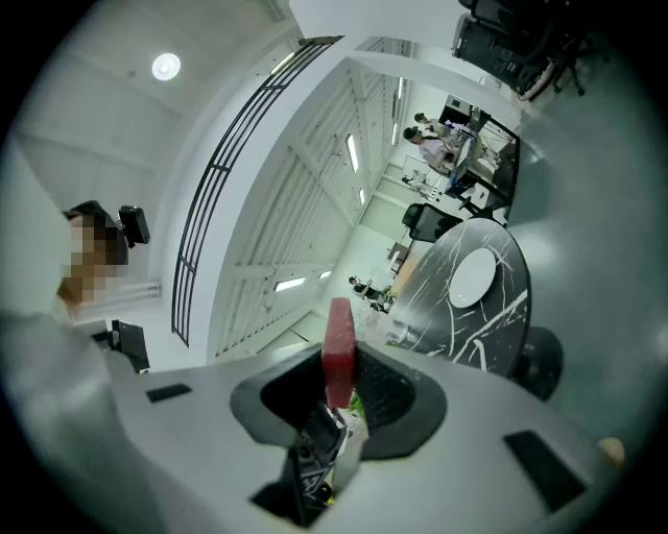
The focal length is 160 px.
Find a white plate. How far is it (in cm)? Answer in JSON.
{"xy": [473, 280], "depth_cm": 31.9}
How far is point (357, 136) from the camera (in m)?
3.089
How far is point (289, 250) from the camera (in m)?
3.246
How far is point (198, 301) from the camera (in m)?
1.778
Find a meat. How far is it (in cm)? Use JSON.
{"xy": [337, 350], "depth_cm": 8.3}
